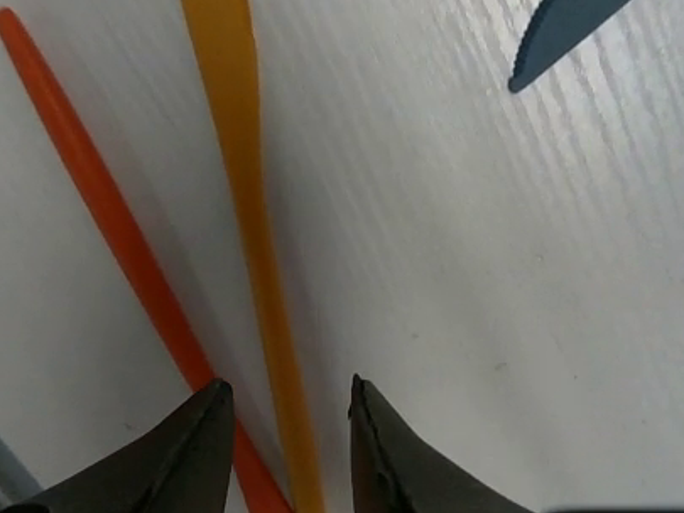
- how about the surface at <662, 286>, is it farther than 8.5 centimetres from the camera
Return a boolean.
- True
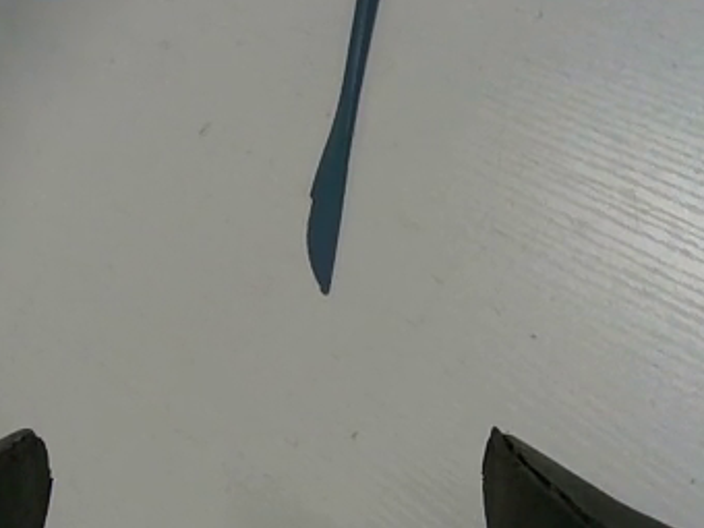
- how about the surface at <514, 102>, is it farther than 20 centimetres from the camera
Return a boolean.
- True
